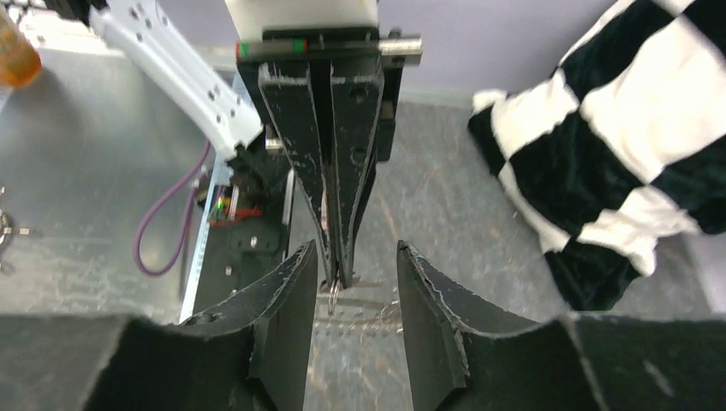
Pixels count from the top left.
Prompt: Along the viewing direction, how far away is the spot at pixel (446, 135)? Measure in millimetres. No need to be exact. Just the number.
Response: 689

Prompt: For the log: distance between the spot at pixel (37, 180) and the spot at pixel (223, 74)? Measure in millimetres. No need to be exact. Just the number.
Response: 337

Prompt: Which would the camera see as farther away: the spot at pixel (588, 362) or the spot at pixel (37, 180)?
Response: spot at pixel (37, 180)

